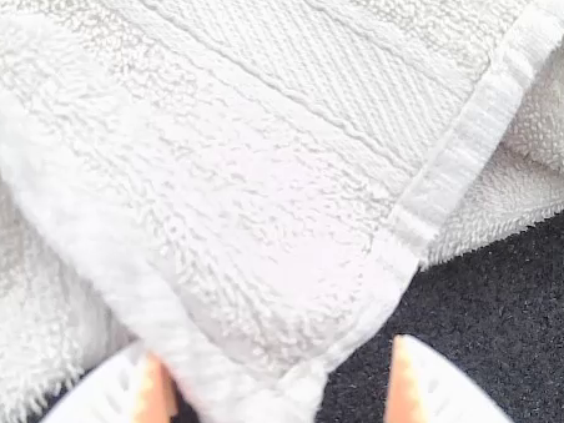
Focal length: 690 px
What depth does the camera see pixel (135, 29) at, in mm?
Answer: About 100 mm.
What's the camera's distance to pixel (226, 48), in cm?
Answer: About 10.3 cm.
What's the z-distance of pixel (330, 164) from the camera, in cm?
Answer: About 10.4 cm.
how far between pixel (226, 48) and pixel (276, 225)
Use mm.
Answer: About 28 mm.
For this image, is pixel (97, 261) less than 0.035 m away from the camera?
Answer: No.
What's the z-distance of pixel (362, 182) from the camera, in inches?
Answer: About 4.1 in.
